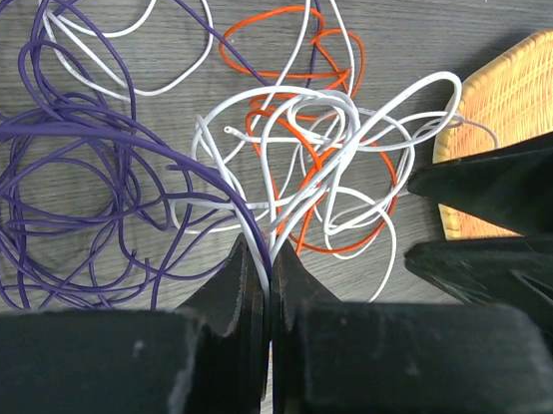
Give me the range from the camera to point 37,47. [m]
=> 0.150 metres
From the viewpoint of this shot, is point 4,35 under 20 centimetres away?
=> yes
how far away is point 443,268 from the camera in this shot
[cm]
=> 14.8 centimetres
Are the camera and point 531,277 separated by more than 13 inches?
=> no
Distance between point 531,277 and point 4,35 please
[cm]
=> 21.5 centimetres
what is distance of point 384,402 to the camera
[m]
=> 0.030 metres
